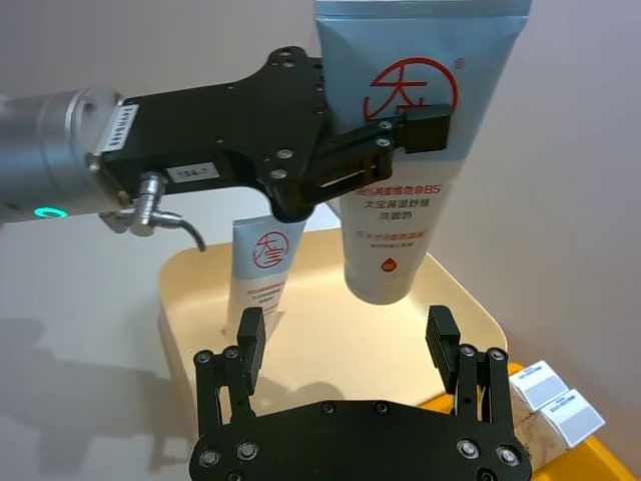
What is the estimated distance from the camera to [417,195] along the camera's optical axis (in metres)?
0.187

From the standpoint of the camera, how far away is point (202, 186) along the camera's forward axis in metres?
0.172

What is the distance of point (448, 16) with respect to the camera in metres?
0.135

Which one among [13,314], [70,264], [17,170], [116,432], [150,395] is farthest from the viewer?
[70,264]

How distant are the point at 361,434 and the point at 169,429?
0.312m

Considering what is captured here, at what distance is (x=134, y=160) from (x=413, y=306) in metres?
0.462

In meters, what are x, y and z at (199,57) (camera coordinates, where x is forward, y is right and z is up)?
(0.636, -0.199, 0.298)

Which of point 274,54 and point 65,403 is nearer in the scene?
point 274,54

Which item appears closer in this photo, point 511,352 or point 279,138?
point 279,138

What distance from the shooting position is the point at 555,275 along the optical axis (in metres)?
0.396

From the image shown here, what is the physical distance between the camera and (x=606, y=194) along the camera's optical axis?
1.141 ft

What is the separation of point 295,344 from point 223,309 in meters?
0.096

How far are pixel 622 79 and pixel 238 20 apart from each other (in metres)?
0.533

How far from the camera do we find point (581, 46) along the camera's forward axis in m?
0.350

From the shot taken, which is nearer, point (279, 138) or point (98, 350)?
point (279, 138)

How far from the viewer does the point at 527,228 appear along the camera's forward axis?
415 millimetres

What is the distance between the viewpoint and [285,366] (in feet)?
1.426

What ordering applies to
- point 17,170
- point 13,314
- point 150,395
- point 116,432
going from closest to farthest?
1. point 17,170
2. point 116,432
3. point 150,395
4. point 13,314

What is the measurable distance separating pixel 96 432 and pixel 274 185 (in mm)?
335

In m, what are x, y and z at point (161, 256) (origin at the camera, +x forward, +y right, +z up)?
(0.517, -0.211, -0.021)

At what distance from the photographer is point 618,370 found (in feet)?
1.174

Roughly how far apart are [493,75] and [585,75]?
0.914 feet

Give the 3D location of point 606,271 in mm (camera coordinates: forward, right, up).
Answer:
(355, 259, -28)
